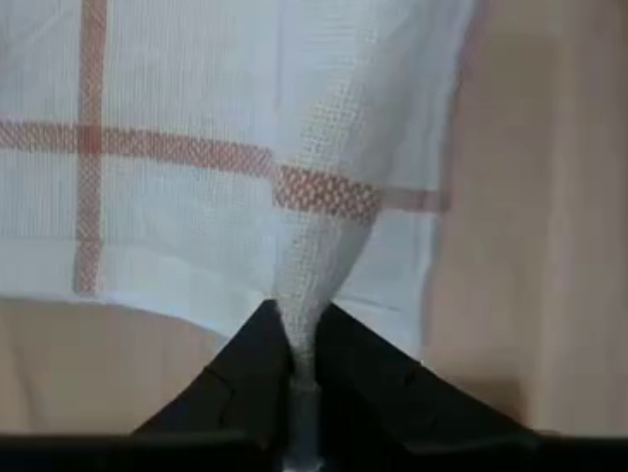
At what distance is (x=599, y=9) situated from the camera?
0.575 feet

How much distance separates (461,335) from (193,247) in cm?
9.7

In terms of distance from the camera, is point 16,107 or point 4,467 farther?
point 16,107

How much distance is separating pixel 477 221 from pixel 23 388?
0.157 metres

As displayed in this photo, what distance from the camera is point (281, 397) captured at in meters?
0.067

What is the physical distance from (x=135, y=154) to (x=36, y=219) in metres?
0.036

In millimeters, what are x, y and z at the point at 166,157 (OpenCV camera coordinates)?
(-43, -23, 158)

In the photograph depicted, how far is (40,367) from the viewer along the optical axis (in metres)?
0.171

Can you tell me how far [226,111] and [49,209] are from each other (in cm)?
6.0

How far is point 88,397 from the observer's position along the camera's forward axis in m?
0.177

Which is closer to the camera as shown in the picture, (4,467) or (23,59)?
(4,467)

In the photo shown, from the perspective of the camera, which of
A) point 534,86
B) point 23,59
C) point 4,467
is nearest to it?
point 4,467

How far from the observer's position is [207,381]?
67mm

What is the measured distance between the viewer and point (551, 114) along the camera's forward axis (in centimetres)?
18.1

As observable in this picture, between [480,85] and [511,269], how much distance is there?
62 millimetres

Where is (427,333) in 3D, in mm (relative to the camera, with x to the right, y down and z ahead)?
(37, 33, 194)

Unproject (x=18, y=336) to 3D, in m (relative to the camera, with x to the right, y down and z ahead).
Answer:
(-0.094, 0.032, 0.167)

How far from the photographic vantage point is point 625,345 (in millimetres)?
210

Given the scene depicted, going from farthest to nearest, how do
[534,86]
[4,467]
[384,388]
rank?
[534,86] > [384,388] > [4,467]

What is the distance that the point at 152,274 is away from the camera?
16.7 cm

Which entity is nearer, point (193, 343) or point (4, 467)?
point (4, 467)

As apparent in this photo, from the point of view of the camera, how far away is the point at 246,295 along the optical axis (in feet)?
0.551

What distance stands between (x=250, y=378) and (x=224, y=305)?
10.3 centimetres
